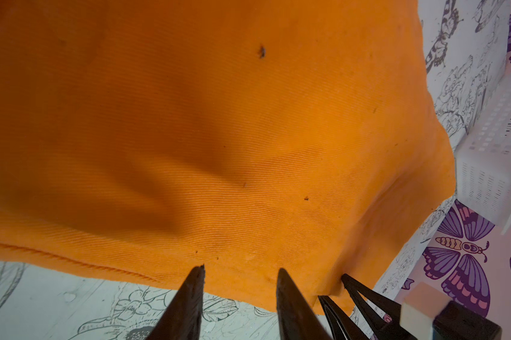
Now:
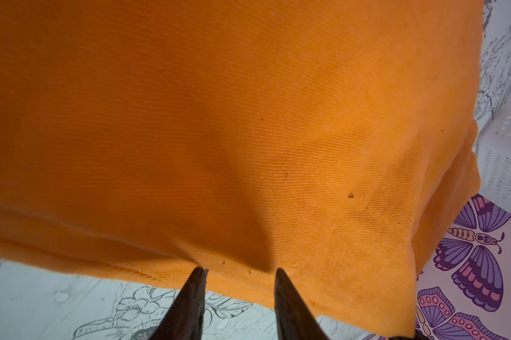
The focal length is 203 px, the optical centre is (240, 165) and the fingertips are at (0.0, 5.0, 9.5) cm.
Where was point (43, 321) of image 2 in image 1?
[53, 318]
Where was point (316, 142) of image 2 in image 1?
[274, 159]
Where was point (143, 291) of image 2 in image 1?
[137, 294]
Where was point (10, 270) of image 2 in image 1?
[31, 274]
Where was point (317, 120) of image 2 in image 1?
[273, 143]
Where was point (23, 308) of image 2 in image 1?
[39, 306]
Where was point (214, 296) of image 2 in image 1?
[205, 297]
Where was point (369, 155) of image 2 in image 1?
[321, 167]
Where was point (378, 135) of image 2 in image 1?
[329, 152]
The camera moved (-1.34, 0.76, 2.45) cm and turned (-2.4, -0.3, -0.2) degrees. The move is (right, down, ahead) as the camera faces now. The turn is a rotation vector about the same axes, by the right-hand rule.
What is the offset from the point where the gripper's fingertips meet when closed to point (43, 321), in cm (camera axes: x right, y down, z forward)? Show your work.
Match in image 1: (53, 318)
Lens distortion: small
With the camera's turn undone = (53, 318) rotated by (2.4, 0.3, 0.2) degrees = (60, 304)
Shift in x = 60 − 43 = 17 px
Pixels from centre = 60 − 240 = -180 px
Depth = (focal length × move right − pixels from centre × move ahead) ÷ shift = (203 × (-1.34) − (-180) × 2.45) ÷ 17 = (-272.02 − (-441)) ÷ 17 = 168.98 ÷ 17 = 9.9 cm
Right of the camera ≈ -9.7 cm
Down from the camera ≈ 7.3 cm
From the fingertips = (right, down, depth) − fingertips = (-9.7, 7.3, 9.9) − (0.0, 5.0, 9.5) = (-9.7, 2.3, 0.4) cm
Between the fingers? no
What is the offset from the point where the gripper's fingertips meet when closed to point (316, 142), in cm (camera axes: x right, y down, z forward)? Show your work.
Match in image 1: (274, 159)
Lens distortion: small
With the camera's turn undone = (274, 159) rotated by (2.4, 0.3, 0.2) degrees = (275, 151)
Shift in x = 275 − 316 = -41 px
Pixels from centre = 275 − 240 = 35 px
Depth = (focal length × move right − pixels from centre × move ahead) ÷ shift = (203 × (-1.34) − 35 × 2.45) ÷ (-41) = (-272.02 − 85.75) ÷ (-41) = -357.77 ÷ (-41) = 8.7 cm
Right of the camera = (x − centre x) × depth ÷ focal length = (316 − 240) × 8.7 ÷ 203 = 3.3 cm
Down from the camera = (y − centre y) × depth ÷ focal length = (142 − 165) × 8.7 ÷ 203 = -1.0 cm
From the fingertips = (right, down, depth) − fingertips = (3.3, -1.0, 8.7) − (0.0, 5.0, 9.5) = (3.3, -6.0, -0.8) cm
Between the fingers? no
